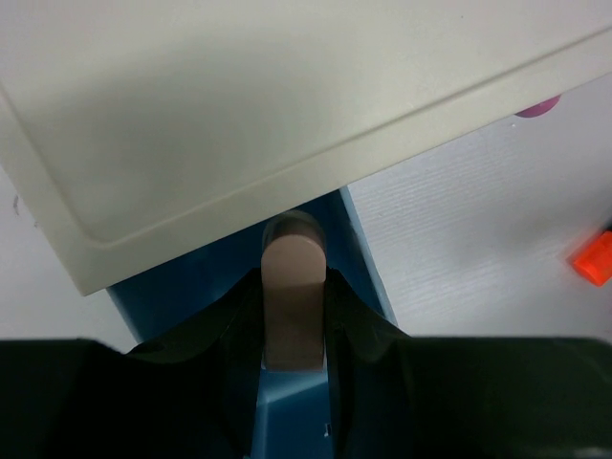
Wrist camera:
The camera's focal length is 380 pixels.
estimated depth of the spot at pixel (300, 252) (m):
0.123
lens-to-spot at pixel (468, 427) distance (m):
0.030
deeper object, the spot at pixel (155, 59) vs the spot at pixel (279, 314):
spot at pixel (279, 314)
